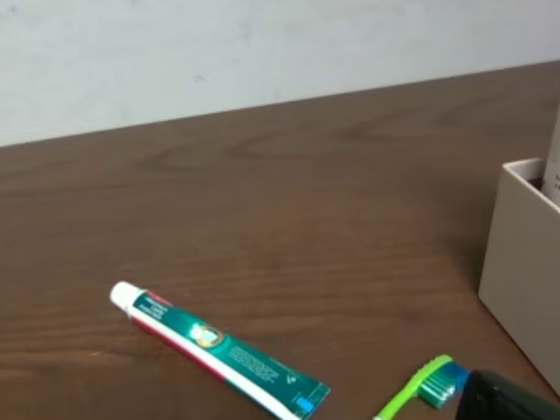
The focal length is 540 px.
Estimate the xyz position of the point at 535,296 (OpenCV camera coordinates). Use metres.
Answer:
(0.123, 0.042, 0.288)

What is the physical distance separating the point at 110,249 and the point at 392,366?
0.222 meters

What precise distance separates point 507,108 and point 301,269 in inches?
12.21

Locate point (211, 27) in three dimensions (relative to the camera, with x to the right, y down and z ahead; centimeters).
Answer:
(-7.2, -19.1, 55.9)

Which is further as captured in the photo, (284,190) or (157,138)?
(157,138)

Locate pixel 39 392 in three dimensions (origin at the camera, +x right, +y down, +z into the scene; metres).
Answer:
(-0.139, 0.106, 0.294)

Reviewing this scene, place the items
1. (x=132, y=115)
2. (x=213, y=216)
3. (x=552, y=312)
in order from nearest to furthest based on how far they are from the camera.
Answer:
(x=552, y=312) → (x=213, y=216) → (x=132, y=115)

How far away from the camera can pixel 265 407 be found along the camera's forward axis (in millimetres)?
276

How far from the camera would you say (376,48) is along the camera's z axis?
1.998 feet

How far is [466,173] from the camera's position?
1.541ft

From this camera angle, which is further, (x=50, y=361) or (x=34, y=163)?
(x=34, y=163)

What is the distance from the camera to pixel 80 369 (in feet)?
1.009

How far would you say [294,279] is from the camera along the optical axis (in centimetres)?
36.9

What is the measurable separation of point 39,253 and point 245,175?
19.1 centimetres

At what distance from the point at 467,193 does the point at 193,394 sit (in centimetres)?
26.9

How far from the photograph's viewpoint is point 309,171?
48.8 cm

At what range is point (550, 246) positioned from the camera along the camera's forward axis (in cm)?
26.9

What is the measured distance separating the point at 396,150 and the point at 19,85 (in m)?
0.394

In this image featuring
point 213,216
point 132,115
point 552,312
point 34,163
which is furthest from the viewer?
point 132,115

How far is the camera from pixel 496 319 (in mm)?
333

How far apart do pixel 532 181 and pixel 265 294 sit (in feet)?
0.540

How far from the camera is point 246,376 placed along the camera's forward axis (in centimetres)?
28.5

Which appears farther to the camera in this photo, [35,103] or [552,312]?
[35,103]
